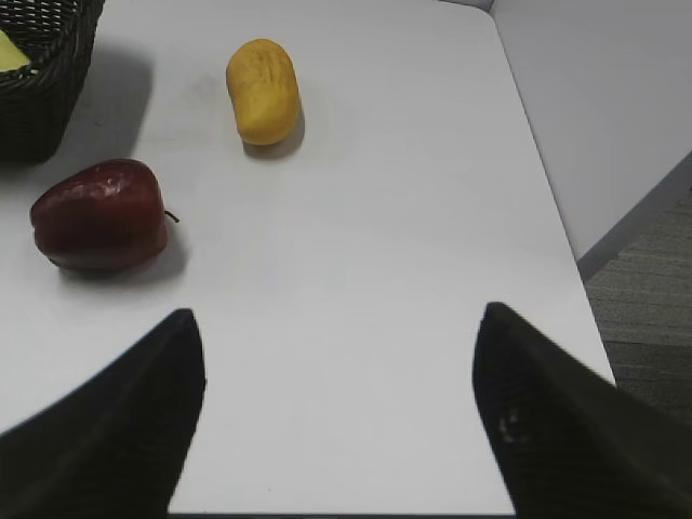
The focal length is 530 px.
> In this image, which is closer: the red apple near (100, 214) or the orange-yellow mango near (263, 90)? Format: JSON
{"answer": "red apple"}
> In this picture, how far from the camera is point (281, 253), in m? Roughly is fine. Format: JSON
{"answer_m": 0.42}
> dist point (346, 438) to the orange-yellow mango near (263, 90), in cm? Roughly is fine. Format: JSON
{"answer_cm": 30}
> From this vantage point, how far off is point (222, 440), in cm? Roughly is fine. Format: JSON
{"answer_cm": 33}
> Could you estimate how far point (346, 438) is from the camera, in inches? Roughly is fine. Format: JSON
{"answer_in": 13}
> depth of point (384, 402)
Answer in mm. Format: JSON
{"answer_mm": 357}
